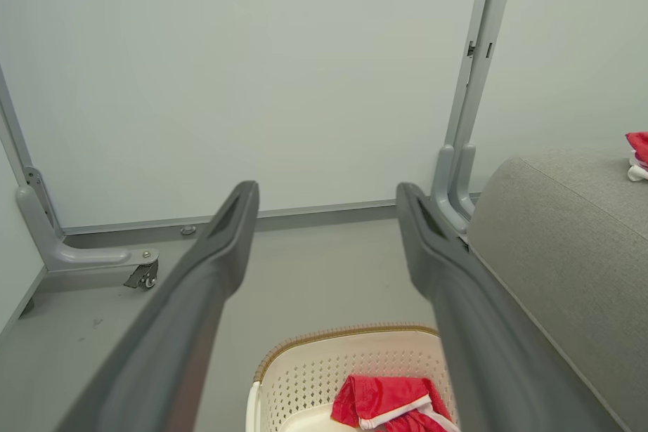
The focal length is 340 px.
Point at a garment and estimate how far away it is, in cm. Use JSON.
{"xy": [393, 402], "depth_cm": 47.8}
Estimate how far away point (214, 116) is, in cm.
71.6
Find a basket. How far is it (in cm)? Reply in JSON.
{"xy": [308, 363], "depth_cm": 47.5}
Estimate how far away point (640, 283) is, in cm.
39.6
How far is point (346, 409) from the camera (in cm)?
49.9
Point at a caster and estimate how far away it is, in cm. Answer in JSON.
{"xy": [143, 279], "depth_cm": 69.3}
